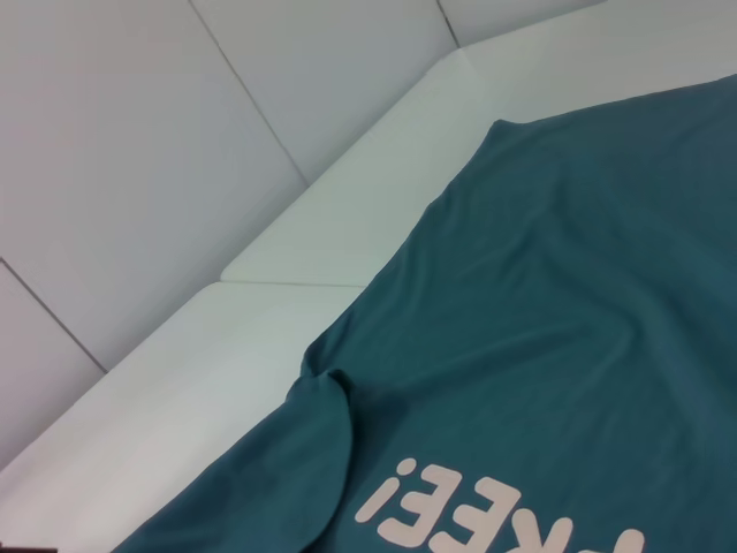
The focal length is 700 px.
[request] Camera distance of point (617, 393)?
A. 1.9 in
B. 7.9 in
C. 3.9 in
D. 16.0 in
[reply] D
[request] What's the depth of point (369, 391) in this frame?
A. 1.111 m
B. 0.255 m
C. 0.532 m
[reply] C
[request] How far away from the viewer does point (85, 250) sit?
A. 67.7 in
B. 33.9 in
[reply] B
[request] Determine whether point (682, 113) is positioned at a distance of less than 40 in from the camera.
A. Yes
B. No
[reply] A
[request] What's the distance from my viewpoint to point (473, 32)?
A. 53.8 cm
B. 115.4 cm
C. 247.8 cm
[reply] B
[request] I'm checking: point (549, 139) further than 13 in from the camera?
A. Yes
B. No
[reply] A
